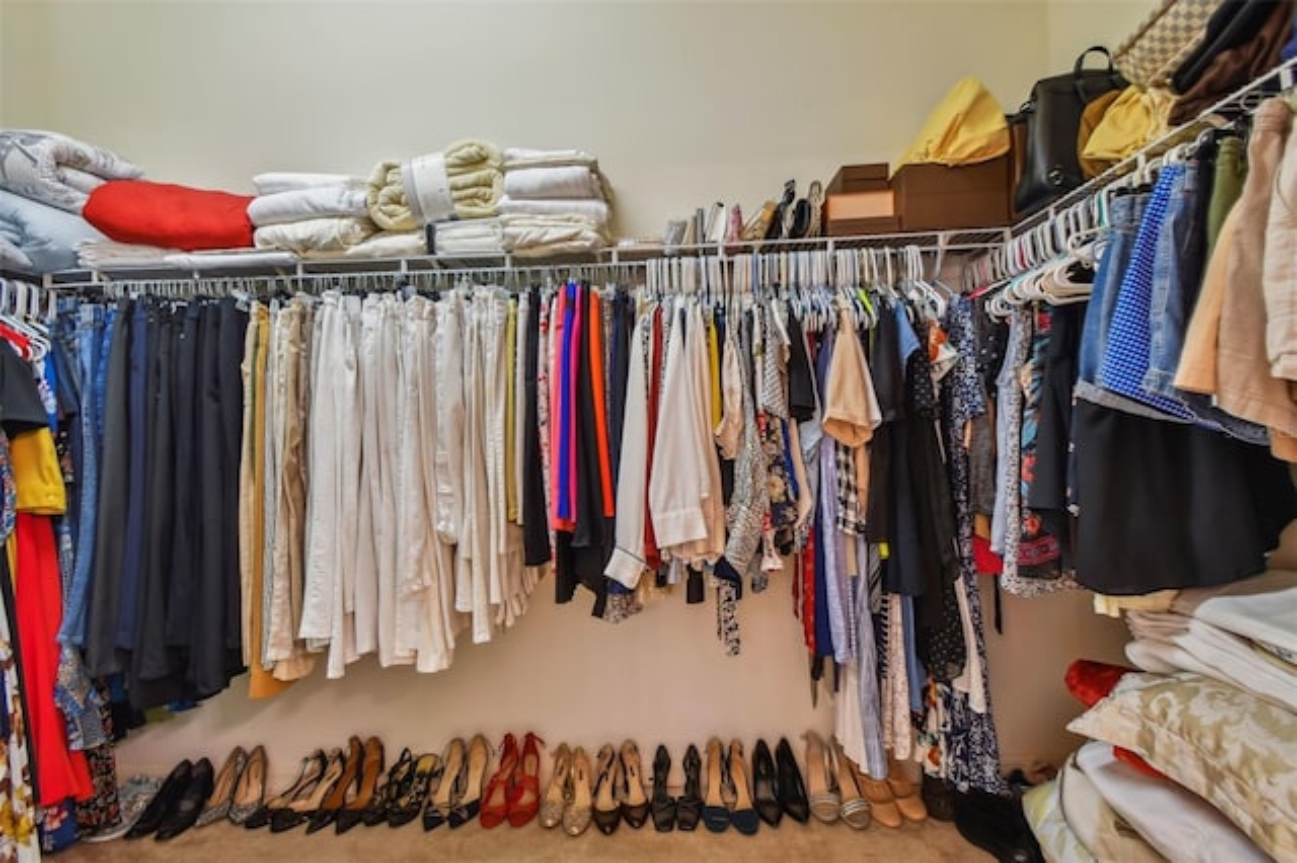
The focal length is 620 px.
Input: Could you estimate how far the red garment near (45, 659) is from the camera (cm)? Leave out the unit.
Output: 129
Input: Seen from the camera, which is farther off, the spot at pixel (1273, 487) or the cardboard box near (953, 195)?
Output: cardboard box near (953, 195)
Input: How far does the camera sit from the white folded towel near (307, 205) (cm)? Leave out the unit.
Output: 142
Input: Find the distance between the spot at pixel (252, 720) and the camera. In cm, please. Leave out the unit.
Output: 167
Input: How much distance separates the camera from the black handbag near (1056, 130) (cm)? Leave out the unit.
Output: 128
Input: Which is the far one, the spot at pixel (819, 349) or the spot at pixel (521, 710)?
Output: spot at pixel (521, 710)
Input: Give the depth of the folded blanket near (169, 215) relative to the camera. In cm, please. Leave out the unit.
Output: 143
